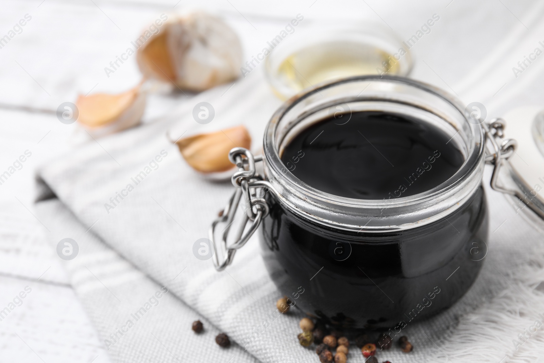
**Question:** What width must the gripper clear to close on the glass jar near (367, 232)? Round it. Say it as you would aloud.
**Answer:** eight centimetres

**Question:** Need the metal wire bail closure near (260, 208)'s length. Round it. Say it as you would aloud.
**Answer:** ten centimetres

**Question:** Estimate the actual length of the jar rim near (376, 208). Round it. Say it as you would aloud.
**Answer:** seven centimetres

